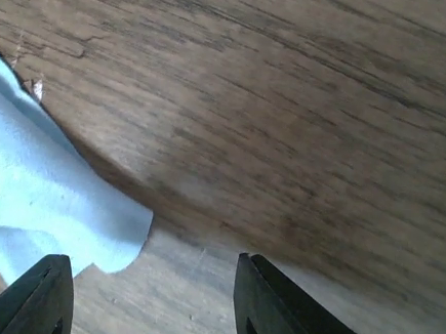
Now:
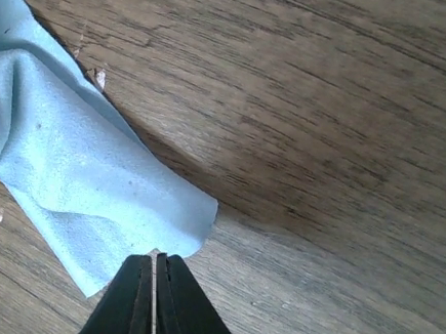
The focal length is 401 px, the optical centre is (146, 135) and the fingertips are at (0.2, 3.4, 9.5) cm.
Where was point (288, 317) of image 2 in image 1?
[226, 331]
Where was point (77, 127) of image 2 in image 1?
[11, 139]
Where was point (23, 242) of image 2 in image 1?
out of view
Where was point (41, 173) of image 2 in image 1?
out of view
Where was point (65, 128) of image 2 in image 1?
out of view
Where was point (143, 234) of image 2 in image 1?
[81, 247]
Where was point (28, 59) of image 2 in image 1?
out of view
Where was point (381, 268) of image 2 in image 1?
[315, 285]
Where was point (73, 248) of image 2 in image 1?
[12, 261]
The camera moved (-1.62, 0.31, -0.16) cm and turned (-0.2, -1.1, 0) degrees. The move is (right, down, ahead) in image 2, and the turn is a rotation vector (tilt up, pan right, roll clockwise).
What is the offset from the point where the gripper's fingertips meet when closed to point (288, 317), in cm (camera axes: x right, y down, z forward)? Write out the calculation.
Match in image 1: (226, 331)
Lens distortion: small
Without the rotation = (226, 331) rotated by (0.2, 1.1, 0) degrees = (234, 330)
Shift in x = 234 - 288 = -54 px
Pixels from centre = 234 - 146 = 88 px
Depth = (focal length · move right - pixels from centre · move ahead) / shift = (401 · (-1.62) - 88 · (-0.16)) / (-54) = (-649.62 - (-14.08)) / (-54) = -635.54 / (-54) = 11.8 cm
Right of the camera = (x - centre x) · depth / focal length = (288 - 146) · 11.8 / 401 = 4.2 cm
Down from the camera = (y - centre y) · depth / focal length = (317 - 135) · 11.8 / 401 = 5.4 cm
From the fingertips = (right, down, depth) - fingertips = (4.2, 5.4, 11.8) - (0.2, 3.4, 9.5) = (4.0, 2.0, 2.3) cm
Between the fingers? no
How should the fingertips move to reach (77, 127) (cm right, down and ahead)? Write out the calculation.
Match in image 1: (11, 139)
Lens distortion: small
Without the rotation = (11, 139) rotated by (0.2, 1.1, 0) degrees = (20, 138)
Shift in x = 20 - 77 = -57 px
Pixels from centre = 20 - 146 = -126 px
Depth = (focal length · move right - pixels from centre · move ahead) / shift = (401 · (-1.62) - (-126) · (-0.16)) / (-57) = (-649.62 - 20.16) / (-57) = -669.78 / (-57) = 11.8 cm
Right of the camera = (x - centre x) · depth / focal length = (77 - 146) · 11.8 / 401 = -2.0 cm
Down from the camera = (y - centre y) · depth / focal length = (127 - 135) · 11.8 / 401 = -0.2 cm
From the fingertips = (right, down, depth) - fingertips = (-2.0, -0.2, 11.8) - (0.2, 3.4, 9.5) = (-2.2, -3.6, 2.3) cm
Between the fingers? no
